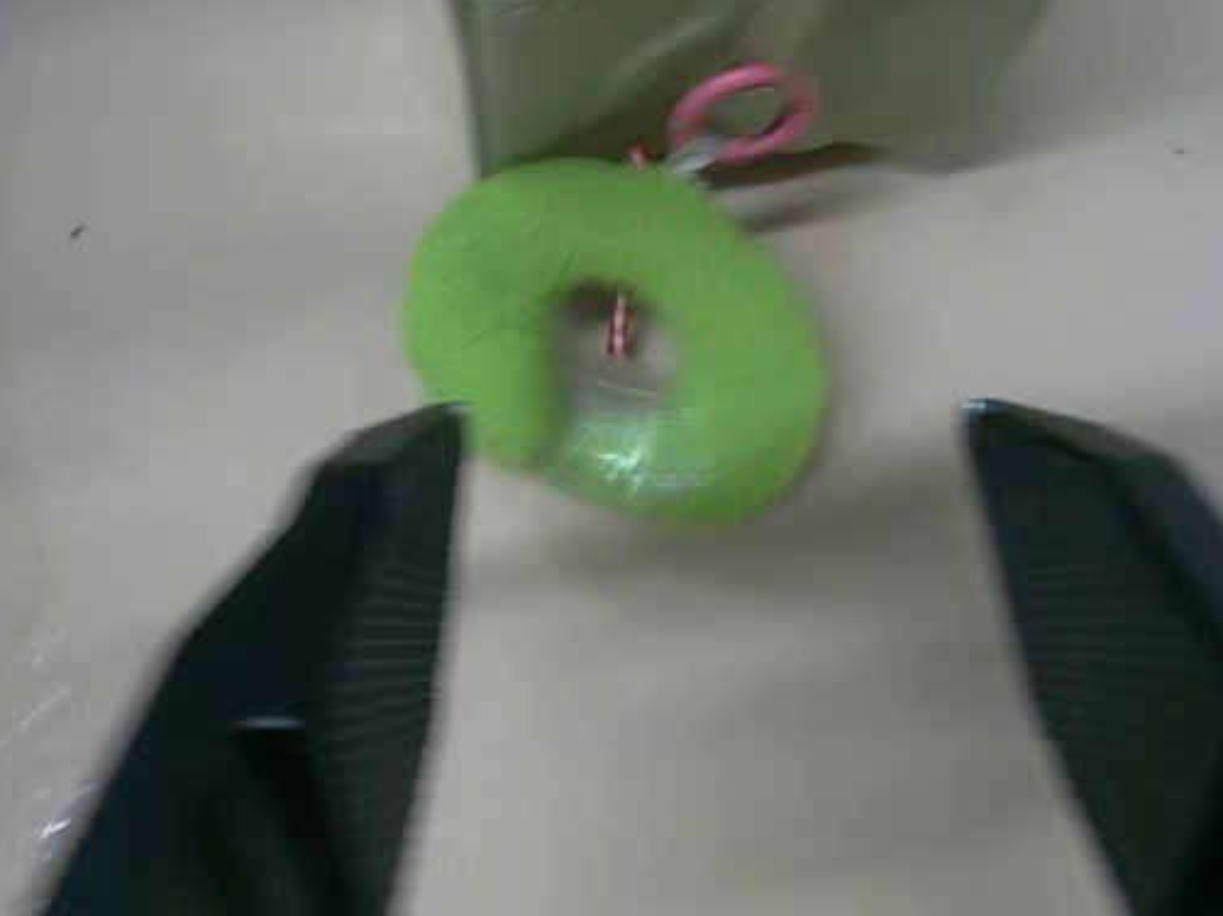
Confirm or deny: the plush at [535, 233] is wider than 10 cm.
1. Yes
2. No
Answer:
2.
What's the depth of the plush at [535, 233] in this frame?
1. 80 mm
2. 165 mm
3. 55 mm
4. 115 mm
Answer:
2.
